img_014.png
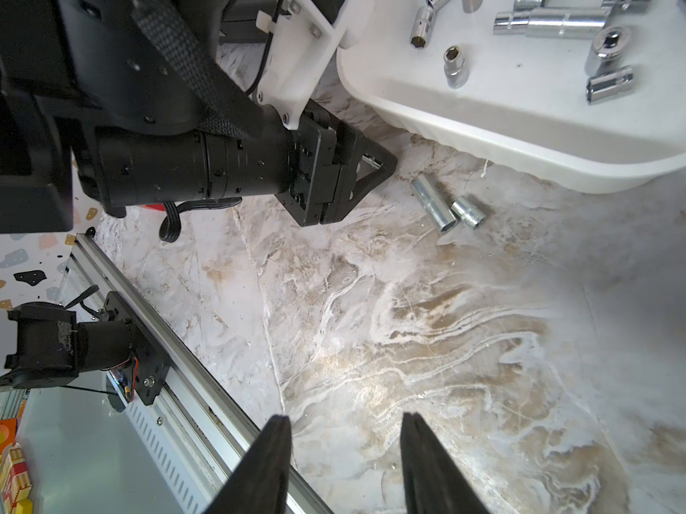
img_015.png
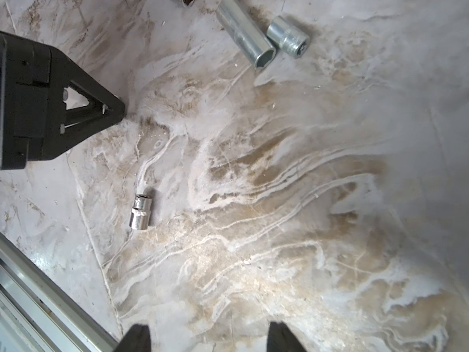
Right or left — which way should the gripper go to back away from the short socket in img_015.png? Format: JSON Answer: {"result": "right"}
